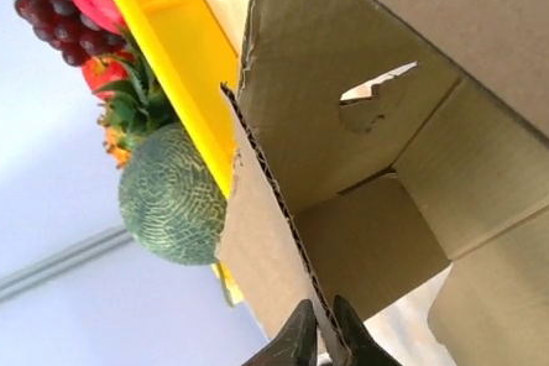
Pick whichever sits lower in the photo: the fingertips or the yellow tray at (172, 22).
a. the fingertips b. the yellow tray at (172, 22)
a
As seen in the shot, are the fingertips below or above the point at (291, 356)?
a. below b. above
b
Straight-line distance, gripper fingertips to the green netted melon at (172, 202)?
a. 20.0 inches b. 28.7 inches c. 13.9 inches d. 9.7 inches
d
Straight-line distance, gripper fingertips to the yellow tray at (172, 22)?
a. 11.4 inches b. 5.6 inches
a
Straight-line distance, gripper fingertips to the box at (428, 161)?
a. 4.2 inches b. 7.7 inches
a
